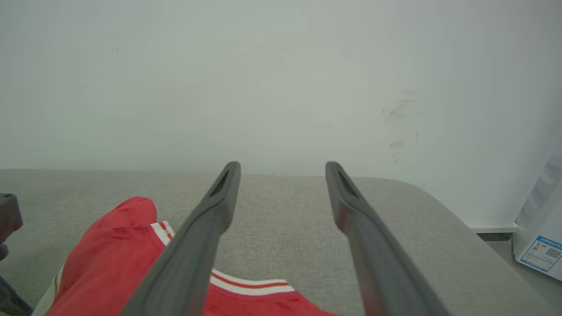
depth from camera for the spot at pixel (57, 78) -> approx. 54.6 centimeters
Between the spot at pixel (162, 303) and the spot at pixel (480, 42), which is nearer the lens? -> the spot at pixel (162, 303)
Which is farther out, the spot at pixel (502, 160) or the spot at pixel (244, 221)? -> the spot at pixel (502, 160)
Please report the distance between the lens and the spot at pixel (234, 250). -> approx. 26.1 centimeters
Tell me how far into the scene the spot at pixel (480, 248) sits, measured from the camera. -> approx. 29.4 centimeters
